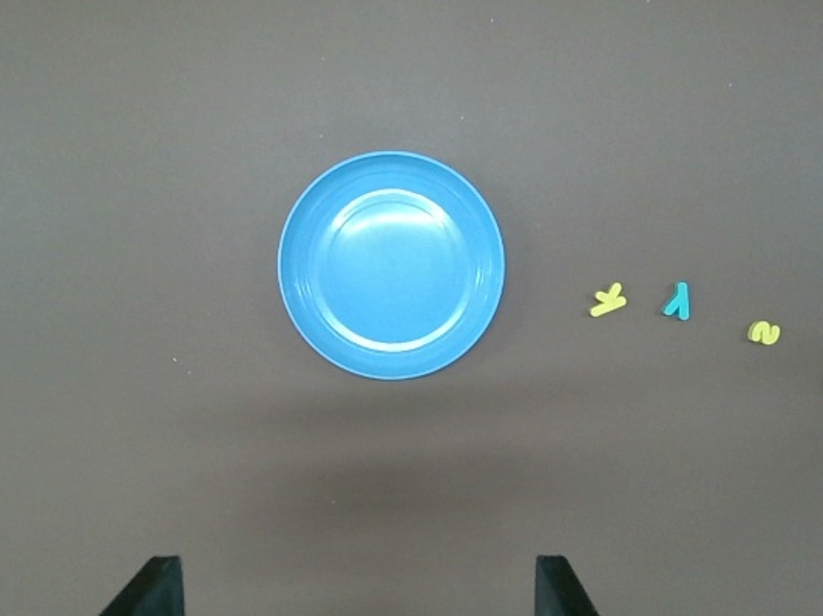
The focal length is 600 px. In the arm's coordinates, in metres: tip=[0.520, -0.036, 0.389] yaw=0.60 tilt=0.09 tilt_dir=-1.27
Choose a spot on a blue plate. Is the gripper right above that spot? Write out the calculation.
Blue plate: at (391, 244)
Going straight down, the gripper lands at: (398, 338)
Gap right in the image ≈ -0.006 m
Gap up in the image ≈ 0.084 m
Image right, in the arm's axes = (cos(yaw), sin(yaw)) = (cos(0.60), sin(0.60)) = (0.825, 0.565)
Image up, in the arm's axes = (-sin(yaw), cos(yaw)) = (-0.565, 0.825)
Move = gap right · image right + gap up · image up = -0.006 · (0.825, 0.565) + 0.084 · (-0.565, 0.825) = (-0.052, 0.066) m
Target = tip + move = (0.520, -0.036) + (-0.052, 0.066) = (0.468, 0.030) m
Distance to move = √((-0.052)² + 0.066²) = 0.084 m
Lined up (within 0.02 m)? 0.084 ≥ 0.02, so no
